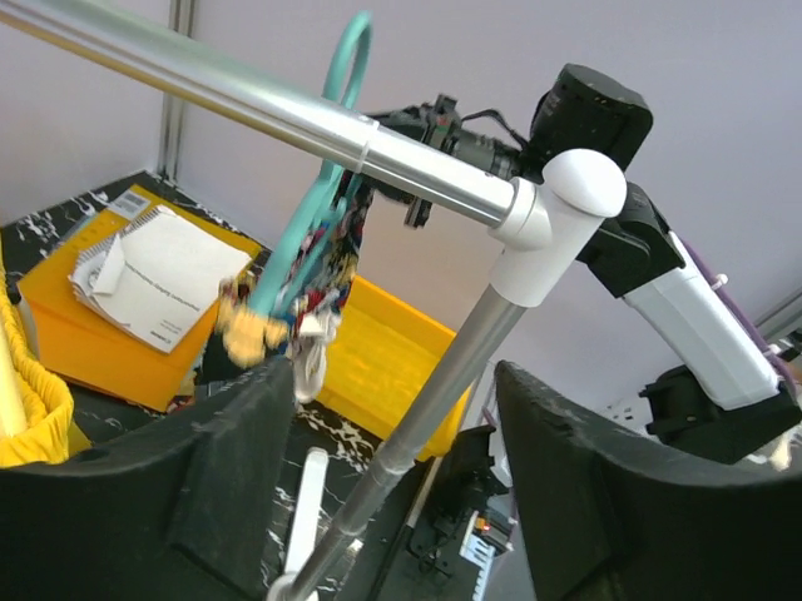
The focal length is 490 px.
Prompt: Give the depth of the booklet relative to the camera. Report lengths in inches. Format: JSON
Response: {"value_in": 29.7}

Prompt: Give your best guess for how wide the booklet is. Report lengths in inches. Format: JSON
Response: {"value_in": 6.8}

